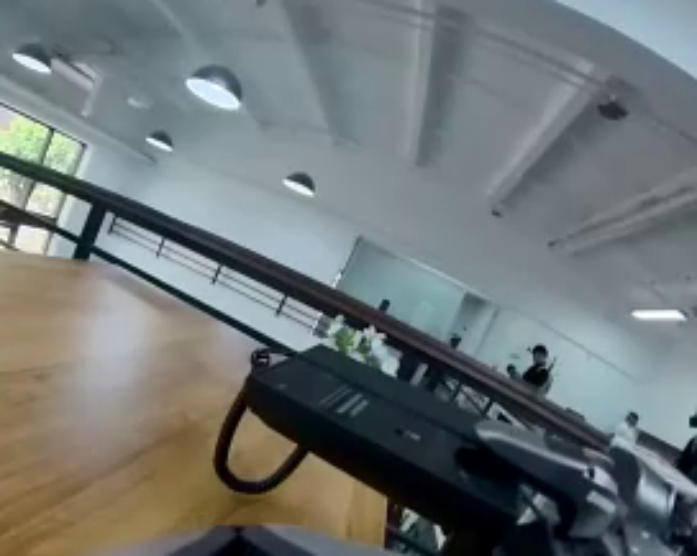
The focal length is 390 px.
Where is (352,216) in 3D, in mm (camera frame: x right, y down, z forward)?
(71, -916, 5915)

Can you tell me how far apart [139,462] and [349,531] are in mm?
261

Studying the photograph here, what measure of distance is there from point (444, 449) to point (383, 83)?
4.789 meters

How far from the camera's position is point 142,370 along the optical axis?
534 millimetres

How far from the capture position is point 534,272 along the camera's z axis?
591.1 cm

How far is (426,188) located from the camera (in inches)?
236.49

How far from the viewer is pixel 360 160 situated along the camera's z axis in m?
5.995

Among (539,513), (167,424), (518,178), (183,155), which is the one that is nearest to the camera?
(539,513)

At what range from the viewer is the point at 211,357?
773 mm

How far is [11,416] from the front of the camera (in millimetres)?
263

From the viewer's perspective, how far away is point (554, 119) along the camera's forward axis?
3.630m

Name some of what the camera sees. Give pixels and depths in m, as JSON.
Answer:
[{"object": "telephone", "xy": [393, 421], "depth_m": 0.262}]

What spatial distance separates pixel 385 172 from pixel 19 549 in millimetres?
6149

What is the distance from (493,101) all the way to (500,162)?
1.067 metres

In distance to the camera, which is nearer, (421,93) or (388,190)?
(421,93)

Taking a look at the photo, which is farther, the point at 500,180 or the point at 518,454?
the point at 500,180

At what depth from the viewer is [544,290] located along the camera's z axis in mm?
5890

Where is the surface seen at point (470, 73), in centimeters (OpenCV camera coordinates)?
(127.7, -201.7, 382.0)
